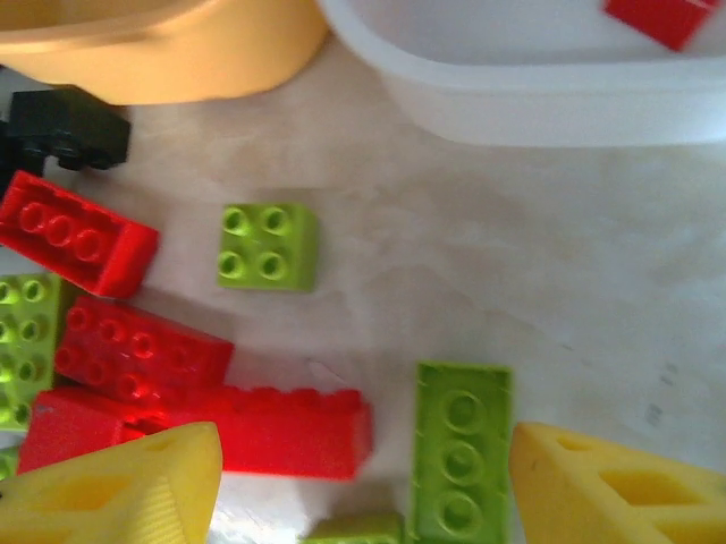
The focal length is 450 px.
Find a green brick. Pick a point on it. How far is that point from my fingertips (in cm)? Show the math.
Where the fingertips would meet: pixel (366, 445), depth: about 9.3 cm
Green brick: pixel (268, 252), depth: about 15.6 cm
Forward = object depth - fingertip depth = 15.6 - 9.3 = 6.3 cm
Right of the fingertips: about -3.4 cm
Down from the fingertips: about -4.4 cm
Distance = sqrt(forward^2 + right^2 + down^2) = sqrt(6.3^2 + (-3.4)^2 + (-4.4)^2) = 8.4 cm
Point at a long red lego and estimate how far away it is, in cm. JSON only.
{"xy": [140, 357], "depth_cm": 16.3}
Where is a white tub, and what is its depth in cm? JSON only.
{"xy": [488, 73], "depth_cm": 10.3}
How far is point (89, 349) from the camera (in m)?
0.171
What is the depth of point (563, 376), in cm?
15.0
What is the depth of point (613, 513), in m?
0.059
